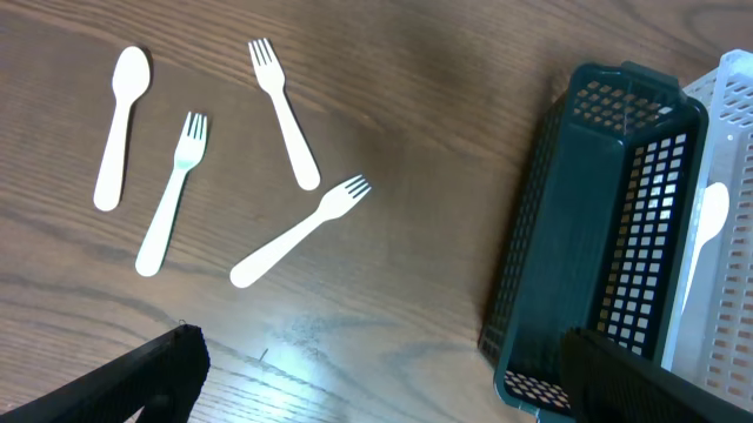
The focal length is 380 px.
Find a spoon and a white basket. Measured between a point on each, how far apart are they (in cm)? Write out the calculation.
Spoon: pixel (121, 127), depth ≈ 36.8 cm
White basket: pixel (724, 176), depth ≈ 41.7 cm
Difference across the image ≈ 63.2 cm
Depth difference = 41.7 − 36.8 = 4.9 cm
Straight-line distance = √(difference across the image² + depth difference²) = √(63.2² + 4.9²) = 63.4 cm
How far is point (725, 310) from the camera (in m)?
0.390
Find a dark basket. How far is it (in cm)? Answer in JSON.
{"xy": [600, 223], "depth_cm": 40.1}
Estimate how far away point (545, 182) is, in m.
0.332
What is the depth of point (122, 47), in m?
0.380
